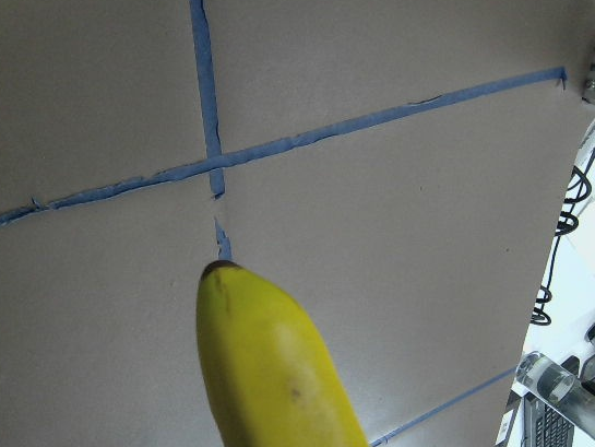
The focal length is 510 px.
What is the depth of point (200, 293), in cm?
16.6
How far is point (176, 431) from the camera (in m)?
0.422
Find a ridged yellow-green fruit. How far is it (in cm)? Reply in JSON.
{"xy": [293, 436], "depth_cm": 14.4}
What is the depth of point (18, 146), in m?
0.269
